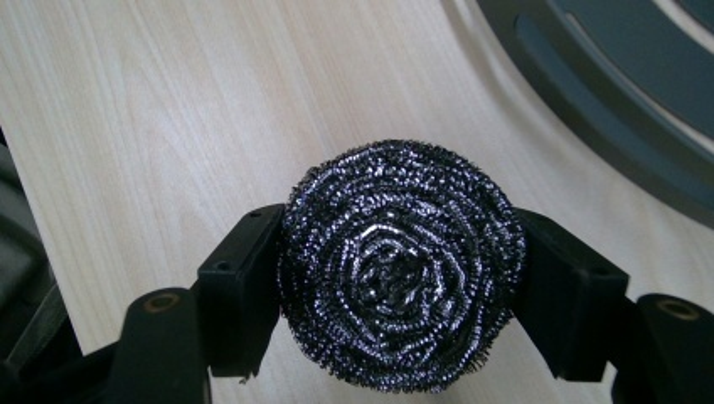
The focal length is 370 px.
> distance pixel column 652, row 111 and pixel column 339, row 285
(Unit: inches) A rough figure will do.
5
> distance camera pixel column 339, row 285
(Unit: inches) A rough figure will do.
3
> Between pixel column 620, row 61 and pixel column 54, row 138, what's the distance in inches? A rough figure will do.
11
> Measure pixel column 314, row 293 to pixel column 539, row 371, straight line. (Unit: inches) A rough figure will do.
5
> Report the depth value at pixel column 539, row 371. (Unit: inches) A rough figure will do.
6
> Depth check: is pixel column 357, row 140 in front of pixel column 652, row 111 from the camera's point of view?
No
> Nearer to camera: pixel column 620, row 61, or pixel column 314, row 293?
pixel column 314, row 293
> Along the viewing direction, how far away is pixel column 54, row 138 in inches? A rough figure will do.
7
